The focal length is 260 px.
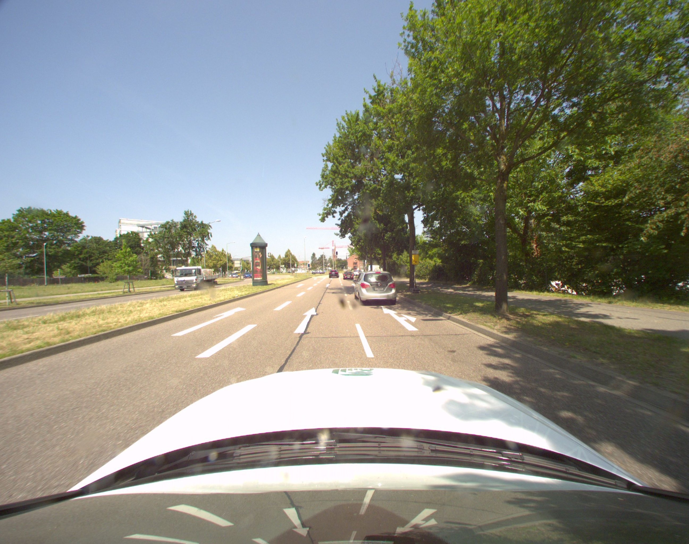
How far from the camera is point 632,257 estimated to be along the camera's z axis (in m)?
10.6

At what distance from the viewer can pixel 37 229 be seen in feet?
213

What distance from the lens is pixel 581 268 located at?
1210 cm

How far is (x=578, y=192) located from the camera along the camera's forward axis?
41.0ft

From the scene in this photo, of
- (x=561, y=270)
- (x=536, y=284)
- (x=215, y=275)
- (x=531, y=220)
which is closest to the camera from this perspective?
(x=561, y=270)

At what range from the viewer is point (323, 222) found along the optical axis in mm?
20134

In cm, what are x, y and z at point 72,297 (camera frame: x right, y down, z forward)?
(-2391, 235, 2231)

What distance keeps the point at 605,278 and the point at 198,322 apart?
15945mm

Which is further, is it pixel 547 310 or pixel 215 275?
pixel 215 275

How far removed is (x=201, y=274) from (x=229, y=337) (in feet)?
86.8

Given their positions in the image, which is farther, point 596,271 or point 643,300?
point 596,271

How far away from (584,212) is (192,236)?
39.4 m

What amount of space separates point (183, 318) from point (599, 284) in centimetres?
1680

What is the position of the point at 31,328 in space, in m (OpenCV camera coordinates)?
(-8.10, 1.47, 6.56)

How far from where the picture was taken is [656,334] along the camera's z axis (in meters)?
5.18

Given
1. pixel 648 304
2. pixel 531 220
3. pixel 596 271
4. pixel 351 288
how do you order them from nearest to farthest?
pixel 648 304
pixel 596 271
pixel 531 220
pixel 351 288

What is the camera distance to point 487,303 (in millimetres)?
10399

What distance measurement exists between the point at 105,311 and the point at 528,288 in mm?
19427

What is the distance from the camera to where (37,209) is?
6427 centimetres

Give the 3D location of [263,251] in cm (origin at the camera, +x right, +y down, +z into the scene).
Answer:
(-868, -195, 2619)

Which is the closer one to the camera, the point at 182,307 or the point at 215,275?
the point at 182,307

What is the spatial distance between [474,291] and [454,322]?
912cm

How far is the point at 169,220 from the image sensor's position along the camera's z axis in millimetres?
33286
